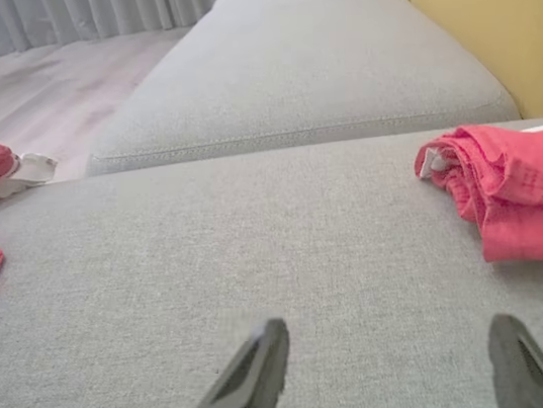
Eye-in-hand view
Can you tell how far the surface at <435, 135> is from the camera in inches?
17.1
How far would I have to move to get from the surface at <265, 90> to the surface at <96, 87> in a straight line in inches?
81.6
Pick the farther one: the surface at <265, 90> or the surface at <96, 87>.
surface at <96, 87>
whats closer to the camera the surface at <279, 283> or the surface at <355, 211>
surface at <279, 283>
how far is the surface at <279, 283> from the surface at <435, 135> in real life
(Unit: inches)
9.6
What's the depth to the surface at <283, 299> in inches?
9.9
